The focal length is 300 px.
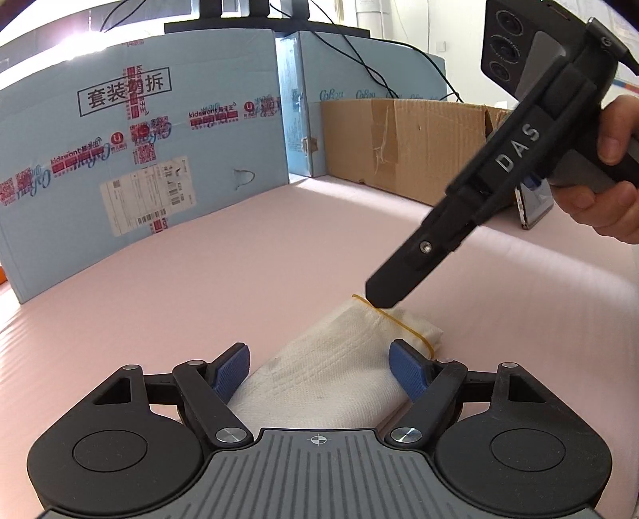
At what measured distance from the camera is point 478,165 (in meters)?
0.086

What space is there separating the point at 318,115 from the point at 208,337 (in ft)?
1.406

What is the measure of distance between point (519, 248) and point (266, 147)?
14.89 inches

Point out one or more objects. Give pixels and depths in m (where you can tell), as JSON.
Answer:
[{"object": "blue printed carton", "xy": [140, 152], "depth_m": 0.307}, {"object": "brown cardboard box", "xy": [399, 140], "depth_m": 0.352}, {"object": "yellow rubber band", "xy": [403, 325]}, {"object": "phone", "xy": [535, 204], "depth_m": 0.304}, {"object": "folded white shopping bag", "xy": [332, 367], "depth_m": 0.137}]

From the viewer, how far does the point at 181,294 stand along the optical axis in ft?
0.779

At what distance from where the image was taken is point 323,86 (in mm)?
445

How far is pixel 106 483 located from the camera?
0.116ft

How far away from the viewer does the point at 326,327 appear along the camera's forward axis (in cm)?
16.0

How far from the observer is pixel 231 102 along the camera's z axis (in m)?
0.362

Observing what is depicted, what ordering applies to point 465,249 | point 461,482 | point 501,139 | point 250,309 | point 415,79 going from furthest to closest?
point 415,79, point 465,249, point 250,309, point 501,139, point 461,482

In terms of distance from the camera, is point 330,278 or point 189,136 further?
point 189,136

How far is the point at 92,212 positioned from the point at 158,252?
0.114 meters

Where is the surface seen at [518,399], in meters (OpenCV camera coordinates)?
(0.064, 0.039, 0.074)

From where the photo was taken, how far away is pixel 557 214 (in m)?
0.336

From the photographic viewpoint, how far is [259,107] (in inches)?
15.53

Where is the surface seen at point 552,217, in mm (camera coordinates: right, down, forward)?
(333, -84, 326)

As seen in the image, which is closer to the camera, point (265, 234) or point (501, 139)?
point (501, 139)

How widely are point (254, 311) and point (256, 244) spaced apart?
11.2 centimetres
